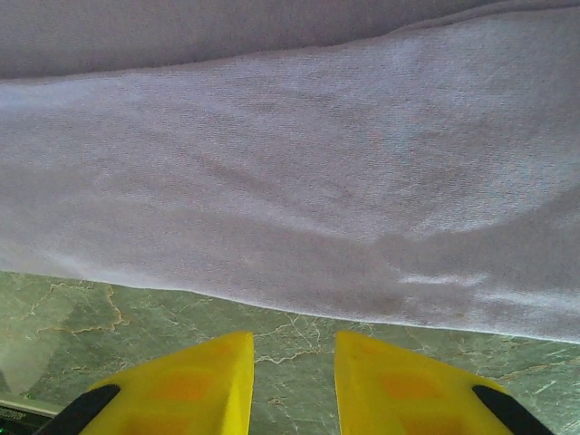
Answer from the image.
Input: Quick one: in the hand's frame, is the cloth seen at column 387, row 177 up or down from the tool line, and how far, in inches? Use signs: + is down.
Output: -1.4
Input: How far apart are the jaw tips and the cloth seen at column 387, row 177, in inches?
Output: 2.3
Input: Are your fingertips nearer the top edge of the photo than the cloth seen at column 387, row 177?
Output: no
